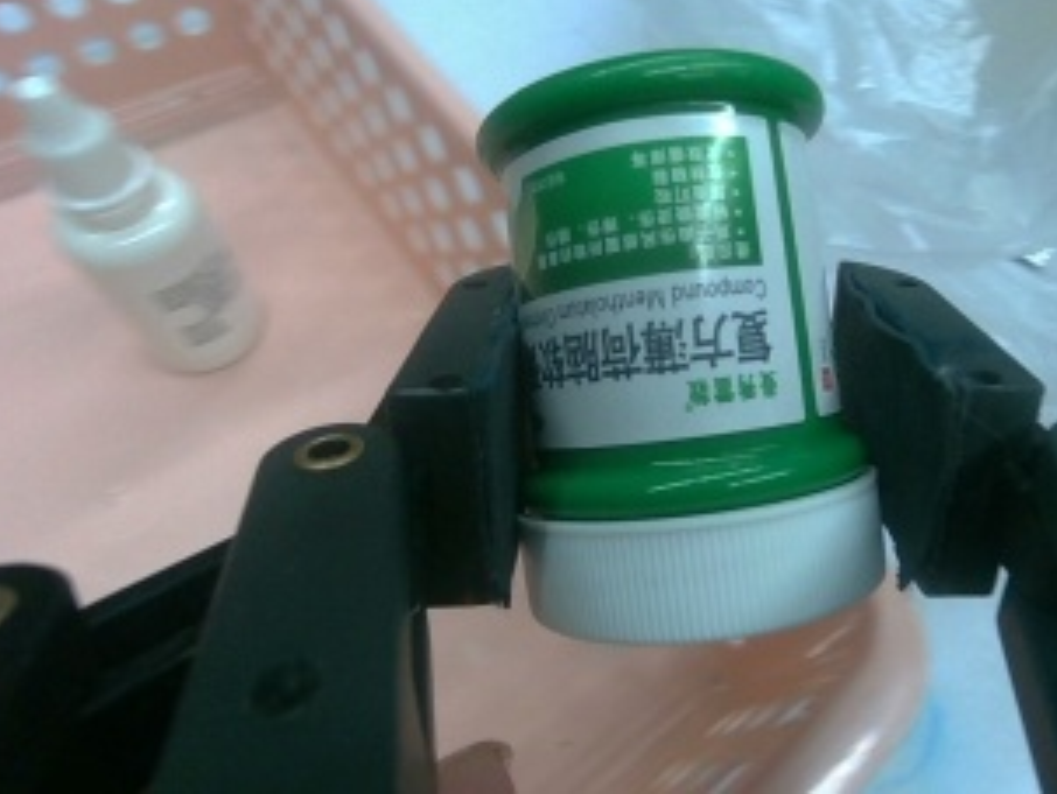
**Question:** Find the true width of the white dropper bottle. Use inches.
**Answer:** 1.1 in

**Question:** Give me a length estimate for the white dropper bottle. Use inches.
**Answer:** 3.2 in

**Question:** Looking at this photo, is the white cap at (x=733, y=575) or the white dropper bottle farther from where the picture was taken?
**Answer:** the white dropper bottle

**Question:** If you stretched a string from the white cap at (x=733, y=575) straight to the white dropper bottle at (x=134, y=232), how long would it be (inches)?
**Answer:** 6.3 in

